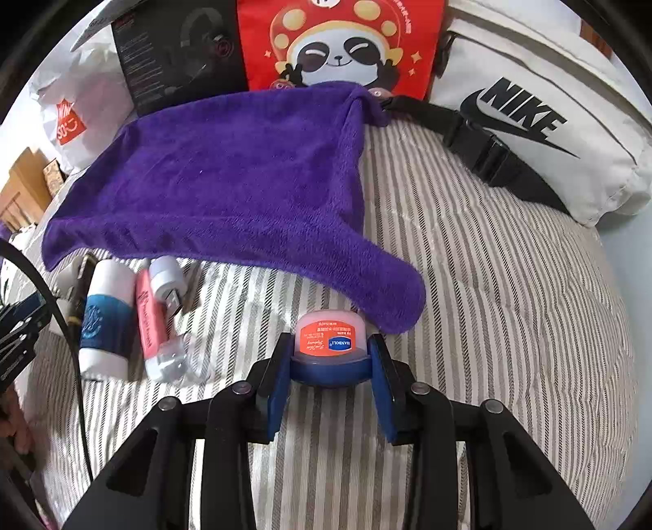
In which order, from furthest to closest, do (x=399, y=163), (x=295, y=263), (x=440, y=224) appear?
(x=399, y=163), (x=440, y=224), (x=295, y=263)

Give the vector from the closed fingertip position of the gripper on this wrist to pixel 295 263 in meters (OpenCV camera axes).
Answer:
(-0.020, -0.043, 0.003)

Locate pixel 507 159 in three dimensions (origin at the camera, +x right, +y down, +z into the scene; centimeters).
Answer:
(15.8, -10.5, 16.6)

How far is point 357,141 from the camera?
163 millimetres

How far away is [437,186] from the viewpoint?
188 millimetres

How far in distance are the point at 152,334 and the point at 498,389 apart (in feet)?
0.66

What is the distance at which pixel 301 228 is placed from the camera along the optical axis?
0.375ft

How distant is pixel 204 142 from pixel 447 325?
0.28m

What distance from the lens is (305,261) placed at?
127 mm

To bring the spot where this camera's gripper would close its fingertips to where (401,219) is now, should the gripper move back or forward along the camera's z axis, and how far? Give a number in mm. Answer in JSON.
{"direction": "forward", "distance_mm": 40}

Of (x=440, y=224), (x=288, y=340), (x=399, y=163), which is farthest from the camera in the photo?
(x=399, y=163)

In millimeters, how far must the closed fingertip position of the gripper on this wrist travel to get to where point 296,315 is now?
26

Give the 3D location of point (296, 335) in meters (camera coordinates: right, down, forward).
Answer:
(-0.016, 0.027, 0.113)

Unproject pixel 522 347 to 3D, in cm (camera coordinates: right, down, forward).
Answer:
(12.1, 4.4, 12.0)

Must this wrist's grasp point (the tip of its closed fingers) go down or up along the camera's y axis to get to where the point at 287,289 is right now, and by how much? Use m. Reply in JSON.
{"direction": "up", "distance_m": 0.029}

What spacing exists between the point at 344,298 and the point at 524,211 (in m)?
0.20

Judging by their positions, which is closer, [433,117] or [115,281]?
[115,281]

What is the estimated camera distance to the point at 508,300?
0.448 ft

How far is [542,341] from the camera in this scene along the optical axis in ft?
0.40

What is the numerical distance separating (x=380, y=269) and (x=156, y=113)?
36.7cm

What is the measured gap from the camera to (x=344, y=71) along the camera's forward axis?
0.22 meters

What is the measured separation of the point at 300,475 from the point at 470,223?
0.20 metres

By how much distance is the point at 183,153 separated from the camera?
215 millimetres

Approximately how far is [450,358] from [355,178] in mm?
117

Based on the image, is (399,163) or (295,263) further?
(399,163)

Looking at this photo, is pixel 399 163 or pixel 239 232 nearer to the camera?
pixel 239 232

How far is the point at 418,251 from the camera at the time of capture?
0.15 metres
